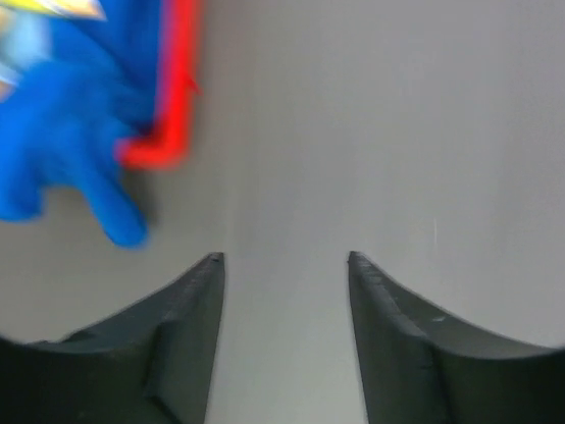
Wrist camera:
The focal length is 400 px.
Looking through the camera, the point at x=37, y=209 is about 0.283 m away.
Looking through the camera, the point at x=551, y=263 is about 0.332 m away.
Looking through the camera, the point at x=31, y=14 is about 0.297 m away.
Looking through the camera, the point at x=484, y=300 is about 0.335 m away.
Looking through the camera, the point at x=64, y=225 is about 0.356 m away.
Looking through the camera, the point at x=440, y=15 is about 0.342 m away.
